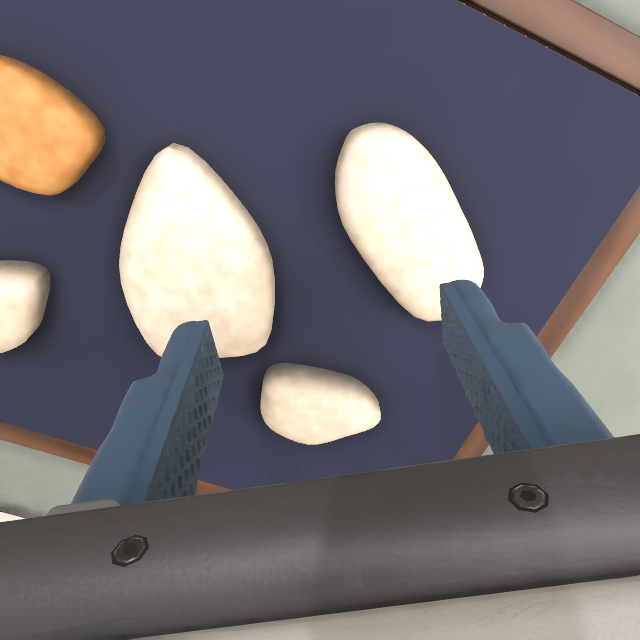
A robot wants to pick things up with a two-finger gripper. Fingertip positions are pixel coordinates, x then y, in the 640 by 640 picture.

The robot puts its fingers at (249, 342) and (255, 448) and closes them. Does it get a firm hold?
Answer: No

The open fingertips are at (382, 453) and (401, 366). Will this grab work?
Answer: No

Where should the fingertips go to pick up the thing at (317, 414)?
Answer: [[314, 448], [327, 346]]

